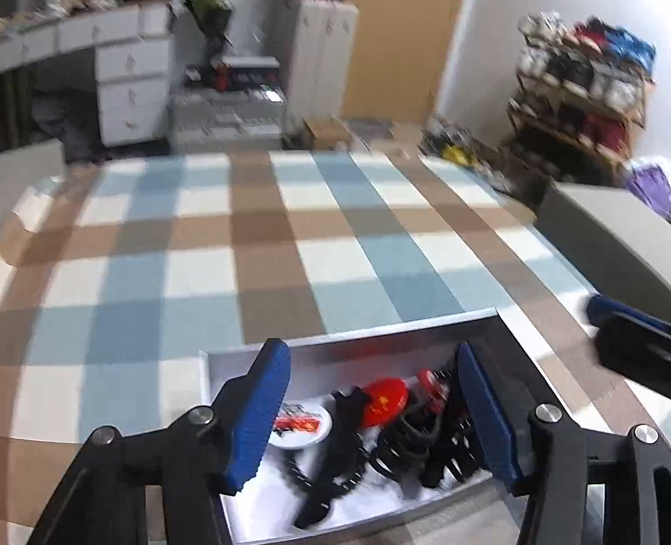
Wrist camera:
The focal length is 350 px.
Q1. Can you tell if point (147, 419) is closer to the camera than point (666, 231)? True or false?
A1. true

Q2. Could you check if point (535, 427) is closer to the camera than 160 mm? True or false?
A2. true

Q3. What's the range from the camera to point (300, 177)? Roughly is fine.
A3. 461 mm

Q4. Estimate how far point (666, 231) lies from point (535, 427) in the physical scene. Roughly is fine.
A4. 708 mm

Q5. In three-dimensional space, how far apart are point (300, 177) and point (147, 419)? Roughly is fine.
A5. 358 mm

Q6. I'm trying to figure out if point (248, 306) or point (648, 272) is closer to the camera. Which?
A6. point (248, 306)

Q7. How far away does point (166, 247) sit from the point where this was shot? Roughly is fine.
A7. 316 mm

